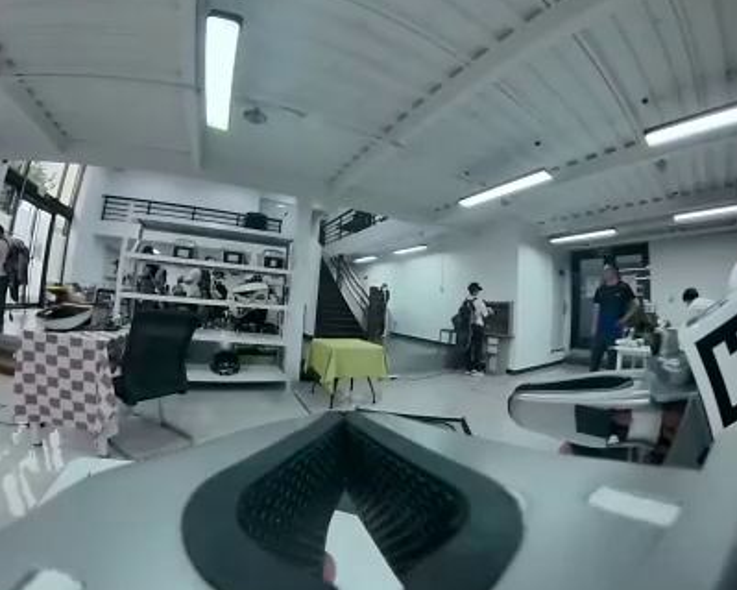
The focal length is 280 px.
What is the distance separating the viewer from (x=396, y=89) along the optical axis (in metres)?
1.997

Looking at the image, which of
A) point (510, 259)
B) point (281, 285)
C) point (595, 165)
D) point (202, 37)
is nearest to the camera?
point (202, 37)

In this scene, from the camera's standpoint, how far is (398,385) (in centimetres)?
379.1

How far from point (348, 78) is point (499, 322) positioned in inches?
176.44

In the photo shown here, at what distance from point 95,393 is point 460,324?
481.6 centimetres

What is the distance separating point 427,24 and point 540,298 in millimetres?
4951

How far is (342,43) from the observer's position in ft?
4.987

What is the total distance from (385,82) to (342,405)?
3083 mm

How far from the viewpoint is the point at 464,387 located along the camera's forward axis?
12.787 feet

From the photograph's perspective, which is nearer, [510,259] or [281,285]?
[281,285]

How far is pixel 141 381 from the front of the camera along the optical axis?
1.348 meters

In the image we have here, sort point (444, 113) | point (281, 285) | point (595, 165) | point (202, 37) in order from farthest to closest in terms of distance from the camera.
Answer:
point (281, 285) → point (595, 165) → point (444, 113) → point (202, 37)

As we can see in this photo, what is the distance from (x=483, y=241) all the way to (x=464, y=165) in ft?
7.232

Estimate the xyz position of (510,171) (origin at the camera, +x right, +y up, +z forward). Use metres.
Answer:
(1.834, 1.555, 3.194)

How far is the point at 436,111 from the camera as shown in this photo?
2013 mm

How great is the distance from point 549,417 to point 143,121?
12.293ft

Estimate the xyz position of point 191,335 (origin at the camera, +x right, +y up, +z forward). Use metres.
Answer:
(-1.195, -0.288, 1.678)

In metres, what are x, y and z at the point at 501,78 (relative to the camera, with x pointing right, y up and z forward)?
(1.070, 1.665, 1.737)

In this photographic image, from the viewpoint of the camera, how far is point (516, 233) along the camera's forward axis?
460.9 centimetres

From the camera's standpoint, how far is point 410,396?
11.091 ft

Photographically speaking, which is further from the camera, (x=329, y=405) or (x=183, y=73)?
(x=329, y=405)

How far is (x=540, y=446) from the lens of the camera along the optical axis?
2131 millimetres

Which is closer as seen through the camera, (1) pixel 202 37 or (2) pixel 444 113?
(1) pixel 202 37
